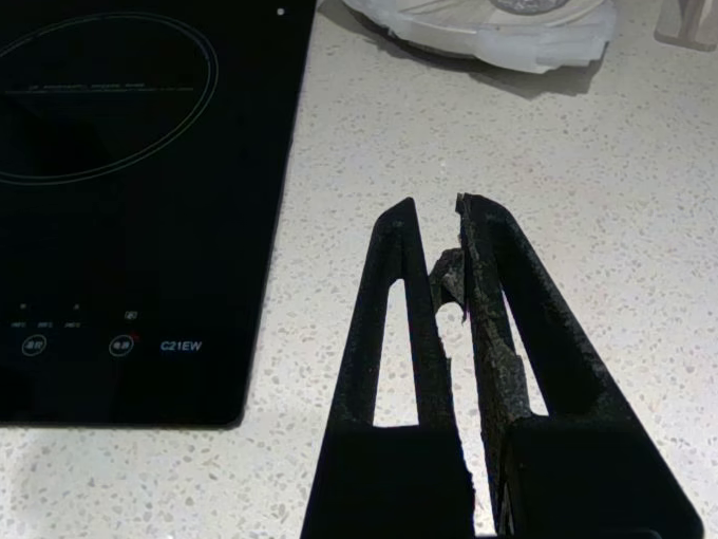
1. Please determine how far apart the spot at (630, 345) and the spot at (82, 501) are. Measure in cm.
27.0
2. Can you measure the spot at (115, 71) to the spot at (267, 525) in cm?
35.4
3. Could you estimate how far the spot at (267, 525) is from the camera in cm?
30.2
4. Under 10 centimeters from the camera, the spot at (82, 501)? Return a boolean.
false
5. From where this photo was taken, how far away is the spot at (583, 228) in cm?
38.6
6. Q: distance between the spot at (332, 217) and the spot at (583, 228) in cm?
14.7
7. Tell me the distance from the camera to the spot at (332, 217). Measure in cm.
40.5
